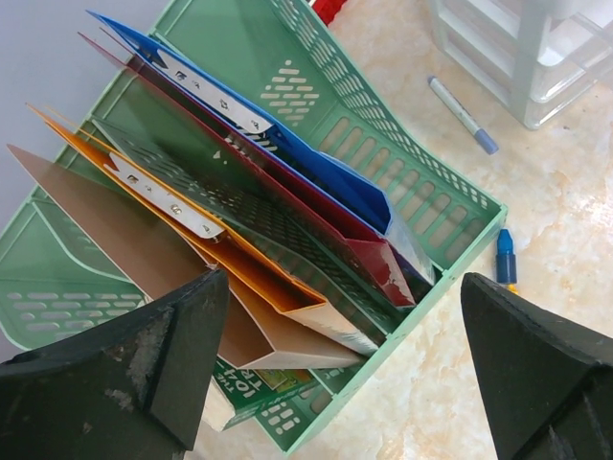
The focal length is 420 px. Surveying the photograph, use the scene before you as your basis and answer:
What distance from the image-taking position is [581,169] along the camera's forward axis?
1.366 feet

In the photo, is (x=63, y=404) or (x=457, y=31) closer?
(x=63, y=404)

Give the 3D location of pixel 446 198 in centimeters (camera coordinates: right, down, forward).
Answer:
(16.4, -3.6, 47.1)

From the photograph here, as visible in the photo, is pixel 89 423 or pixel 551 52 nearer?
pixel 89 423

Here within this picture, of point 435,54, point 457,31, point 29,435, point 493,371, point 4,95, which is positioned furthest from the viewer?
point 435,54

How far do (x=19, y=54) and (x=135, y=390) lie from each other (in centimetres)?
48.1

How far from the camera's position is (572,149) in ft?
1.387

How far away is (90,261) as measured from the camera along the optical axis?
318 millimetres

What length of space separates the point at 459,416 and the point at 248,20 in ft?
1.452

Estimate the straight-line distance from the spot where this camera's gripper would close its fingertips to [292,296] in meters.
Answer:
0.061

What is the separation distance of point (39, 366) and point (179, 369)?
1.68 inches

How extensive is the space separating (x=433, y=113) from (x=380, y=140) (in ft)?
0.234

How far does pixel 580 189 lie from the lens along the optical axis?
1.357 feet

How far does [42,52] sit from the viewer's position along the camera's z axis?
0.452 m

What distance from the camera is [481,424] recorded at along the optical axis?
1.379 ft

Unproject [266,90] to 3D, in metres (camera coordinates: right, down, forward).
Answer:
(-0.040, -0.145, 0.434)

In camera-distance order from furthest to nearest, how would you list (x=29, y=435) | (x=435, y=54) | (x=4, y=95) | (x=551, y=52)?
(x=435, y=54) > (x=4, y=95) > (x=551, y=52) > (x=29, y=435)

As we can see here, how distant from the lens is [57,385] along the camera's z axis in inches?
2.56

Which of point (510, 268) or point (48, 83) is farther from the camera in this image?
point (48, 83)

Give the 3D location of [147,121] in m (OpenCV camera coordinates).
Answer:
(-0.134, -0.092, 0.361)

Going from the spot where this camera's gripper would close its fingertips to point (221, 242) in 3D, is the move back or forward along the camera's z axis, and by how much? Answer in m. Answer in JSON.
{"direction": "forward", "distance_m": 0.080}

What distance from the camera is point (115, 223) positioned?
0.976ft

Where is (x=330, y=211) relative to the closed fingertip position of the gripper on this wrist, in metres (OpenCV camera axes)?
(-0.001, -0.028, 0.040)

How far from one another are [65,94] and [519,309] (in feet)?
1.763

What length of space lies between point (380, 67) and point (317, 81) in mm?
108

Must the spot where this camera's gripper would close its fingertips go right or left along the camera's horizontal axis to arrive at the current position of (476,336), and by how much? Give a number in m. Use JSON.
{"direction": "right", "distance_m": 0.041}

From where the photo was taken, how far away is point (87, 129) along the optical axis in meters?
0.328
